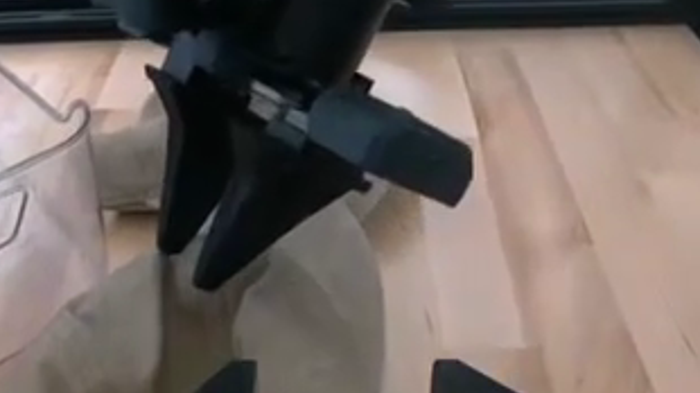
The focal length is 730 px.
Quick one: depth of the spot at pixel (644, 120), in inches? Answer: Estimated at 21.6 inches.
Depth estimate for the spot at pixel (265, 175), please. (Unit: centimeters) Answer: It's 27.9 centimeters away.
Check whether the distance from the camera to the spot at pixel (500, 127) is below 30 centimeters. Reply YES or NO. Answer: NO
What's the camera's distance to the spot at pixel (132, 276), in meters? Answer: That's 0.315 meters.
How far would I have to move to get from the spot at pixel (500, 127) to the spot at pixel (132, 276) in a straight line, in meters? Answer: Estimated: 0.314 meters.
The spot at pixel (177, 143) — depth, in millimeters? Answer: Roughly 312 millimeters.
